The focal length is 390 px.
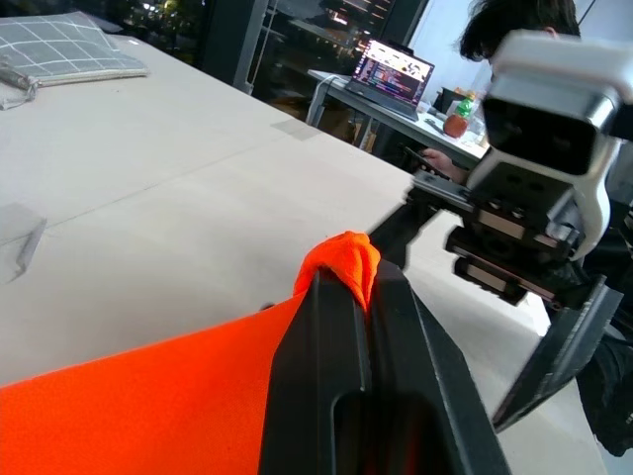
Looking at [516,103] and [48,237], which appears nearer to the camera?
[516,103]

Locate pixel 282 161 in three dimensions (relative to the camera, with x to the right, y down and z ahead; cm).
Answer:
(-4.2, -9.8, 48.7)

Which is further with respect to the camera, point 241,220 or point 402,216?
point 241,220

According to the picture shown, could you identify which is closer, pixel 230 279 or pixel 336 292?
pixel 336 292

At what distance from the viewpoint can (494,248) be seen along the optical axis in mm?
175

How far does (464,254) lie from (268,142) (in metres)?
0.40

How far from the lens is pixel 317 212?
1.323ft

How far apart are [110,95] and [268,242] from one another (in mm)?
316

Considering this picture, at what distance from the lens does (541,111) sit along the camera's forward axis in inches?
5.04

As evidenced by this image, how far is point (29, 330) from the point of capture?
189 mm

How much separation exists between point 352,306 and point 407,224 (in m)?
0.12

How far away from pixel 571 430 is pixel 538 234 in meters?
0.20

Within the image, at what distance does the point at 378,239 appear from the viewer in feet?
0.58

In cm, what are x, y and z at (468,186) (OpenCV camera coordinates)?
(6.7, -2.4, 17.2)

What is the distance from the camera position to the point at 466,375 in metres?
0.06

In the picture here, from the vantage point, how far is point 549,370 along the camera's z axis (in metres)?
0.14

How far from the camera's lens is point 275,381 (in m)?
0.06

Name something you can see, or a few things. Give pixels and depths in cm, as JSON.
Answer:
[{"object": "laptop", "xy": [397, 68], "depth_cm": 157.4}]
